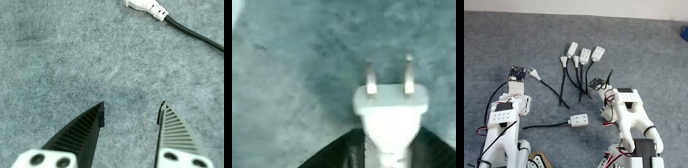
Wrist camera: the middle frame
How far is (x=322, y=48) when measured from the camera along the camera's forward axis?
0.10 metres

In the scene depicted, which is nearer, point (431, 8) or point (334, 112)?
point (431, 8)

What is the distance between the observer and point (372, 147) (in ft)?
0.39

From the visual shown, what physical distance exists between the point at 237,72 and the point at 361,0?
0.05 meters

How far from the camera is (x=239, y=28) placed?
0.11 metres

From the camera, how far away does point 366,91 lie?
106mm

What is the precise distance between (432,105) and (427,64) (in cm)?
1.6

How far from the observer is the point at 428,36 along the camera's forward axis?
0.09 metres

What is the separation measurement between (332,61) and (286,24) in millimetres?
19

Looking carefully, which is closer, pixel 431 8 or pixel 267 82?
pixel 431 8

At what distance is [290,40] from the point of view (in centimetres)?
10.6

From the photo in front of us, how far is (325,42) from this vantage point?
0.339 ft

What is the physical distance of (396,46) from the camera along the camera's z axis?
9.8 centimetres

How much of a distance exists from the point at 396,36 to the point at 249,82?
5.7 centimetres

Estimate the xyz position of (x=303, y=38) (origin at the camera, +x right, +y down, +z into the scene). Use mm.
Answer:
(-13, -15, 105)

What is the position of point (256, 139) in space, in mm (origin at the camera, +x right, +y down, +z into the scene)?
(-35, 22, 130)

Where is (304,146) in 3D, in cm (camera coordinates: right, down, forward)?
(-1.6, 2.5, 12.7)

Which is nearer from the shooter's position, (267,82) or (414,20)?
(414,20)

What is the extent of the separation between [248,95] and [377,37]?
2.15 inches

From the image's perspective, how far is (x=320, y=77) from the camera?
110mm
